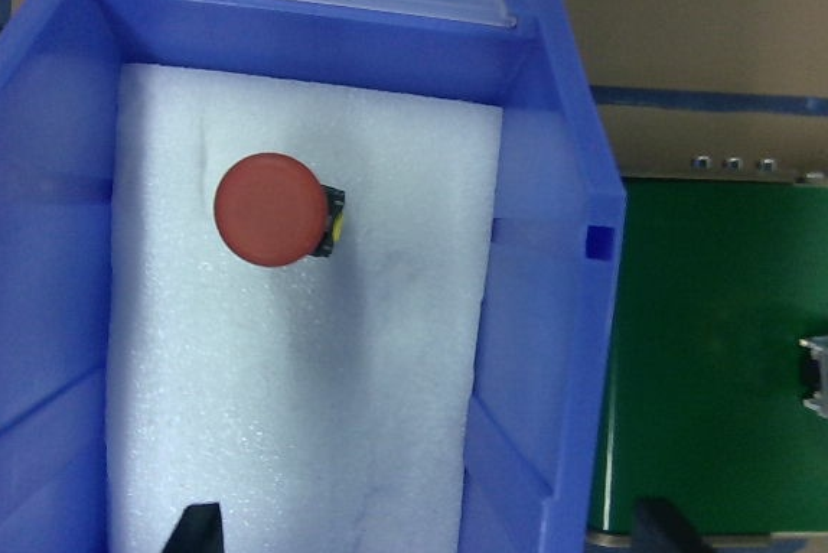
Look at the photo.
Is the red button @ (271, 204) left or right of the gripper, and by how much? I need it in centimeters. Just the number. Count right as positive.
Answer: -4.5
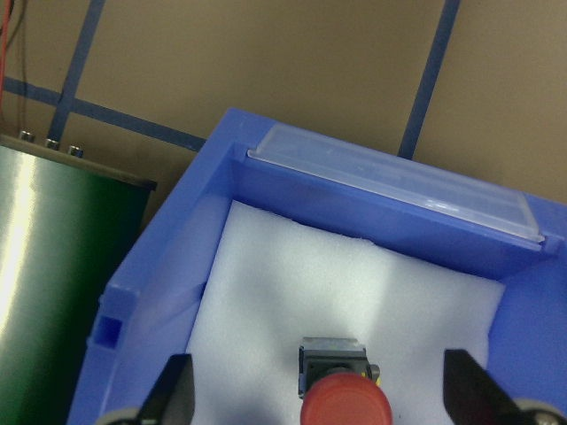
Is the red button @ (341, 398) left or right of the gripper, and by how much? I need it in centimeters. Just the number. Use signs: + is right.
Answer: +1.1
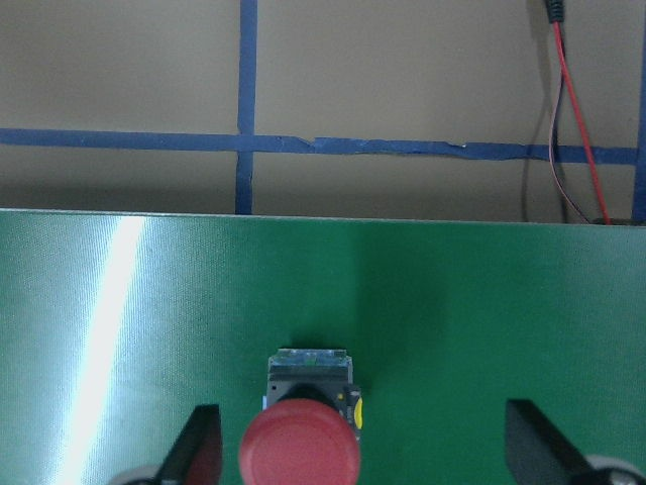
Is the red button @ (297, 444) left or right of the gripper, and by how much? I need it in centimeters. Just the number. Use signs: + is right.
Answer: -2.2
